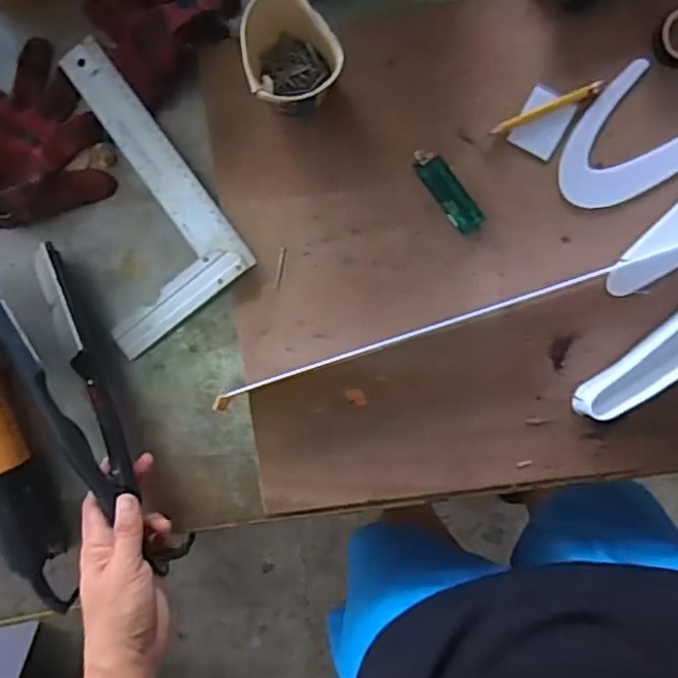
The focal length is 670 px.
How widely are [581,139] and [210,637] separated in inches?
48.27

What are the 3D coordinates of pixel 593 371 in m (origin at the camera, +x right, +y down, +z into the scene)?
(0.216, 0.027, 0.588)

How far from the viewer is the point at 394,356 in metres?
0.588

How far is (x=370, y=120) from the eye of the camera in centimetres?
56.3

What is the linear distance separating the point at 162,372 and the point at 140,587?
0.618 ft

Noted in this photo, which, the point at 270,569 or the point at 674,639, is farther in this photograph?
the point at 270,569

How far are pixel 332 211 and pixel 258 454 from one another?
8.83 inches

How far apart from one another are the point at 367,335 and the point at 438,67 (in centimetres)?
23.6

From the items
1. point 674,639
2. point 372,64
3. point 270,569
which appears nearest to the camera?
point 674,639

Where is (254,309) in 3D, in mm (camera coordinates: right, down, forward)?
(-76, -26, 588)

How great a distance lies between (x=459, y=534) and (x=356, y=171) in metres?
0.978

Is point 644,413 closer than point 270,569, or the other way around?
point 644,413

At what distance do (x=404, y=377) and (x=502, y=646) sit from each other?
22.1cm

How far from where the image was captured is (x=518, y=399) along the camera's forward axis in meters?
0.593

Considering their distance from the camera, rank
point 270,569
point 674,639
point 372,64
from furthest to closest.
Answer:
point 270,569 → point 372,64 → point 674,639

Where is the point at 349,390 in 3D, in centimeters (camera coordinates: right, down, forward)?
(0.8, 4.4, 58.5)

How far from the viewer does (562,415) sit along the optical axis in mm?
590

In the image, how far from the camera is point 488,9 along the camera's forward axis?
22.31 inches

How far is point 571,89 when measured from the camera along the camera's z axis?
567 millimetres

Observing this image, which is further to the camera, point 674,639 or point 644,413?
point 644,413

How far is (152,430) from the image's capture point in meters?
0.614

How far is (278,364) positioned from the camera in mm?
584

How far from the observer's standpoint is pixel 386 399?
0.593 metres
